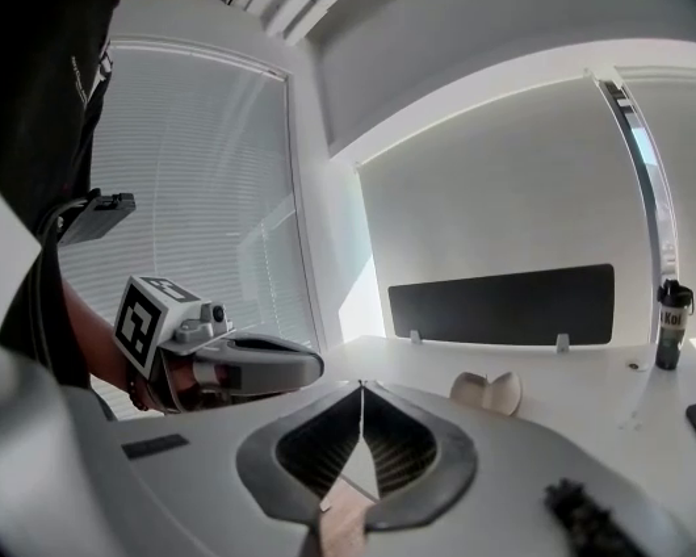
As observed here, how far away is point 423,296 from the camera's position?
0.724 m

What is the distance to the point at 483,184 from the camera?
25.89 inches

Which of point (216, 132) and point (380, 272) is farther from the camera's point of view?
point (380, 272)

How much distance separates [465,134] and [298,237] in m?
0.881

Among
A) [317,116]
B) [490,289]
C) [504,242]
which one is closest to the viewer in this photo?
[490,289]

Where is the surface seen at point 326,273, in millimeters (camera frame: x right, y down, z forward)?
(-105, -22, 957)

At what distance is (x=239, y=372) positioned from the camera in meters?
0.128

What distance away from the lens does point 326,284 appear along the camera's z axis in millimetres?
950

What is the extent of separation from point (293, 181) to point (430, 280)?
0.803m

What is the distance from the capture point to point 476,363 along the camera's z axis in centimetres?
50.7

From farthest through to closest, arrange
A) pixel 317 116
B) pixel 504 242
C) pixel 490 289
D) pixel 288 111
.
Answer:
1. pixel 317 116
2. pixel 288 111
3. pixel 504 242
4. pixel 490 289

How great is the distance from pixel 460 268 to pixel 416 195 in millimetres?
405

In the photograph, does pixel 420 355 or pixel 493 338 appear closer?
pixel 493 338

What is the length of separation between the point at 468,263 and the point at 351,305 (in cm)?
60.5

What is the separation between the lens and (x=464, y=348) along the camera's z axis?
62.1cm

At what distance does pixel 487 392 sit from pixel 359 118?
127.4cm

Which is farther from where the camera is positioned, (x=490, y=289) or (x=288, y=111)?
(x=288, y=111)

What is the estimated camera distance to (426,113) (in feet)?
2.320

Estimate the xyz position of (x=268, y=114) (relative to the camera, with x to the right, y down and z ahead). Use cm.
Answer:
(-42.1, -83.2, 82.1)

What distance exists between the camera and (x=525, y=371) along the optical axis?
15.01 inches

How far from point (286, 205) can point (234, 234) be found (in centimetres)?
27.3

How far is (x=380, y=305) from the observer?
1129 mm

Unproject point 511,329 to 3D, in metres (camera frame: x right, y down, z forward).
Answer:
(0.518, 0.162, 0.501)
